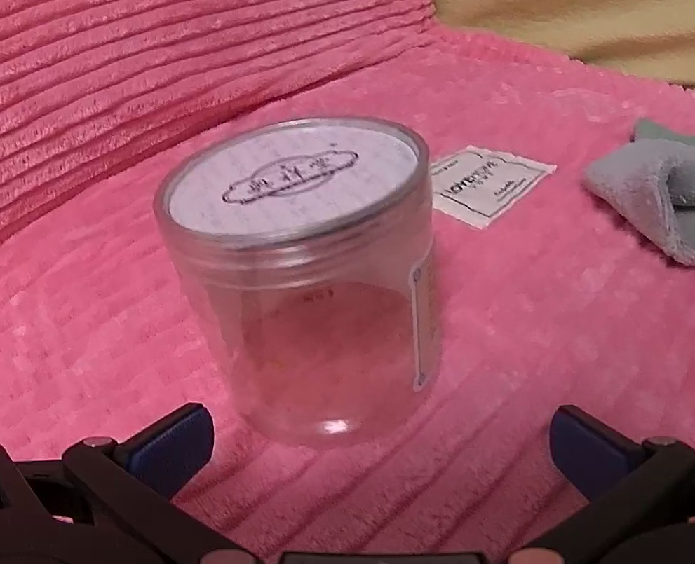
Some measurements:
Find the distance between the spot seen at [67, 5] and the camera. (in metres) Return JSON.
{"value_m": 0.35}
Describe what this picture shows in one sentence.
A clear plastic jar with a white-topped lid stands on plush pink fabric in front of an open two-fingered gripper, with a small printed packet and a grey cloth item nearby.
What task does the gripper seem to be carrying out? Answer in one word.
Grasping
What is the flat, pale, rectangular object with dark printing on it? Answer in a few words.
A small packet or label
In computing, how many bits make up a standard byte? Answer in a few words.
Eight bits
